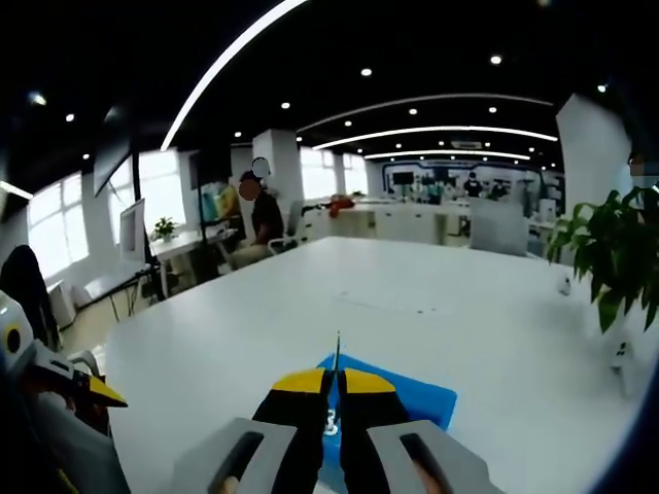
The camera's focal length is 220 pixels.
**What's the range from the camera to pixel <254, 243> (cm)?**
201.3 centimetres

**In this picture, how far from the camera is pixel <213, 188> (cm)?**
154.2 centimetres

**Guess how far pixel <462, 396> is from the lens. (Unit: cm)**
21.2 centimetres

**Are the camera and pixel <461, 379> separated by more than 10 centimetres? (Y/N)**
Y

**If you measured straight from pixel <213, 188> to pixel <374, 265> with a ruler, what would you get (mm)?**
1524 millimetres

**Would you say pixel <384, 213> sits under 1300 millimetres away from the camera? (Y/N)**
N

